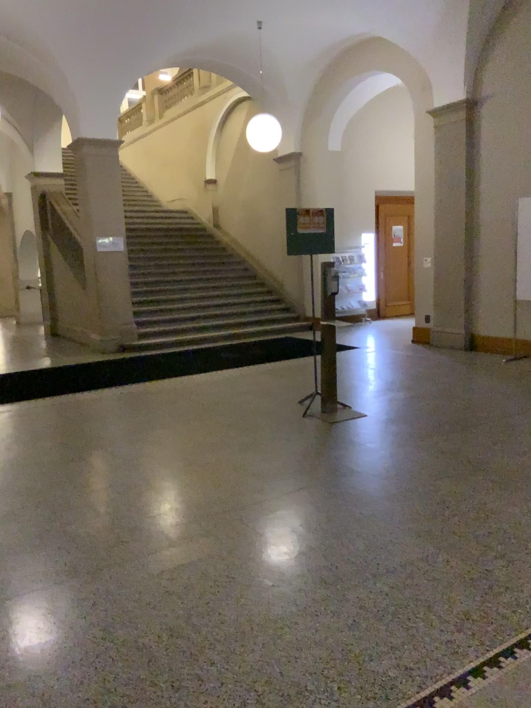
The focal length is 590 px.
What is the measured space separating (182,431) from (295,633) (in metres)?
2.83

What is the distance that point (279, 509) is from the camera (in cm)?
329

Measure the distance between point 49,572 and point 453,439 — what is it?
9.47 ft

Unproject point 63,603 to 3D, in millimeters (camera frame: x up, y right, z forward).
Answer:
(-1065, -833, 2457)

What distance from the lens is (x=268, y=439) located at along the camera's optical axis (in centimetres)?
455

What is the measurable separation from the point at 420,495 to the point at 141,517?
62.1 inches

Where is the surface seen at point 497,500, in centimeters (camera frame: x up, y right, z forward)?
(-84, 128, 324)

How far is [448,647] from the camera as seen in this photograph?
2076 mm

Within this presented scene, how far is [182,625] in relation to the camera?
2268 millimetres

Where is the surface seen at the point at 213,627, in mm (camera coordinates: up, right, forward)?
(-1065, -194, 2240)

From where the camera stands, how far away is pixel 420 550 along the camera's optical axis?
9.06 ft

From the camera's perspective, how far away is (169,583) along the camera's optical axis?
2.56 metres

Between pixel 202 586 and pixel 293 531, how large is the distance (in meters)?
0.65

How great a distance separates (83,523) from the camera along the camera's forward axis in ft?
10.6

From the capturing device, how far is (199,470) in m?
3.96

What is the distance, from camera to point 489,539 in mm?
2828
